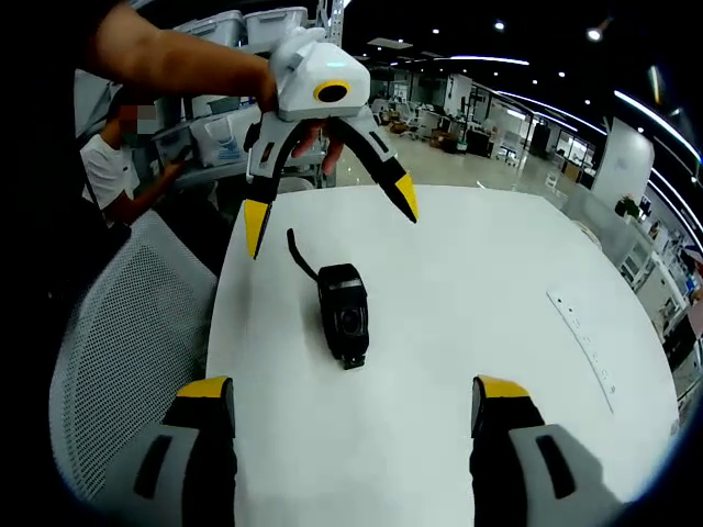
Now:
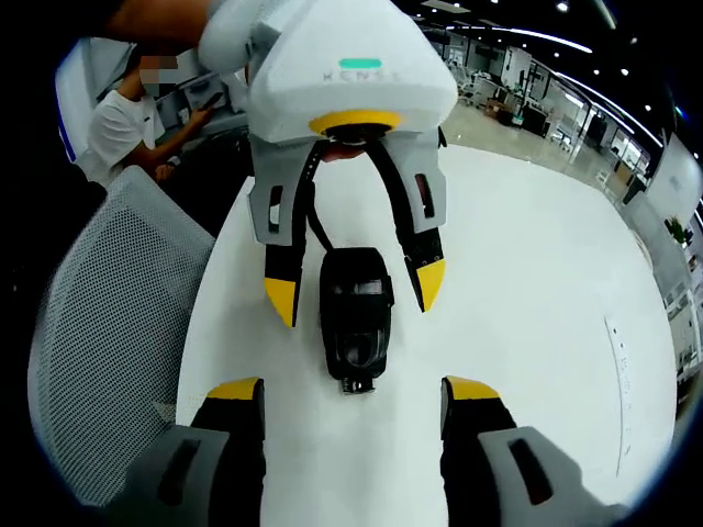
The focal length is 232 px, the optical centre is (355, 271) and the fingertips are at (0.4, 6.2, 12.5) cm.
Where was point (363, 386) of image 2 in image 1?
[356, 361]
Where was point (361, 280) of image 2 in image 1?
[346, 280]
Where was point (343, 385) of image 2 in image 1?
[342, 364]
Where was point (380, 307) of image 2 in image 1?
[360, 294]
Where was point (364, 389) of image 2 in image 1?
[357, 363]
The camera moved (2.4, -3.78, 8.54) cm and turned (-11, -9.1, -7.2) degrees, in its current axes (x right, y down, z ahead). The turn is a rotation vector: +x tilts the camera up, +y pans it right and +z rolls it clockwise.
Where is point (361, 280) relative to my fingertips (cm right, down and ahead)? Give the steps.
Same point in image 1: (346, 280)
Lens distortion: small
Corrected for the turn = (346, 280) rotated by (11, 9.1, 7.2) degrees = (385, 236)
Disparity in y = 236 - 280 = -44 px
Pixels from centre = 236 - 271 = -35 px
Depth = (focal length * move down - pixels from centre * move ahead) / disparity = (232 * (-3.78) - (-35) * 8.54) / (-44) = (-876.96 - (-298.9)) / (-44) = -578.06 / (-44) = 13.1 cm
Right of the camera = (x - centre x) * depth / focal length = (361 - 355) * 13.1 / 232 = 0.3 cm
Down from the camera = (y - centre y) * depth / focal length = (280 - 271) * 13.1 / 232 = 0.5 cm
From the fingertips = (right, down, depth) - fingertips = (0.3, 0.5, 13.1) - (0.4, 6.2, 12.5) = (-0.1, -5.7, 0.6) cm
Between the fingers? no
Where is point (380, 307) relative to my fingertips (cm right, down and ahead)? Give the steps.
Same point in image 1: (360, 294)
Lens distortion: small
Corrected for the turn = (360, 294) rotated by (11, 9.1, 7.2) degrees = (397, 252)
Disparity in y = 252 - 307 = -55 px
Pixels from centre = 252 - 271 = -19 px
Depth = (focal length * move down - pixels from centre * move ahead) / disparity = (232 * (-3.78) - (-19) * 8.54) / (-55) = (-876.96 - (-162.26)) / (-55) = -714.7 / (-55) = 13.0 cm
Right of the camera = (x - centre x) * depth / focal length = (380 - 355) * 13.0 / 232 = 1.4 cm
Down from the camera = (y - centre y) * depth / focal length = (307 - 271) * 13.0 / 232 = 2.0 cm
From the fingertips = (right, down, depth) - fingertips = (1.4, 2.0, 13.0) - (0.4, 6.2, 12.5) = (1.0, -4.2, 0.5) cm
Between the fingers? no
